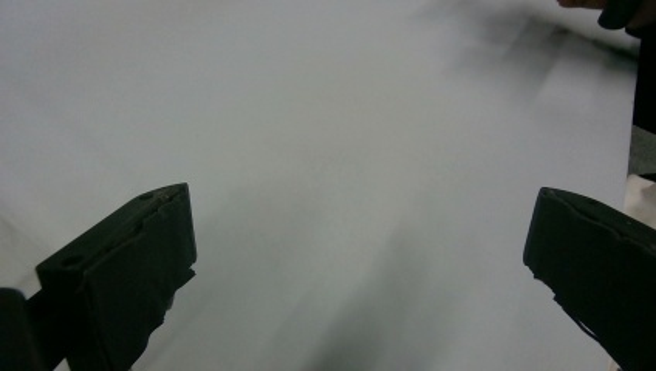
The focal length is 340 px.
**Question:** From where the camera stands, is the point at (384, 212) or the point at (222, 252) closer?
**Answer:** The point at (222, 252)

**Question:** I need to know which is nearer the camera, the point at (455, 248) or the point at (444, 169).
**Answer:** The point at (455, 248)

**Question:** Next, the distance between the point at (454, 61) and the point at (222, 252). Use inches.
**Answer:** Approx. 9.5 inches

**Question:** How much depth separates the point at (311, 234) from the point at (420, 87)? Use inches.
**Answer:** Approx. 3.3 inches

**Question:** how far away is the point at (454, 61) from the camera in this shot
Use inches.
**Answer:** Approx. 11.1 inches

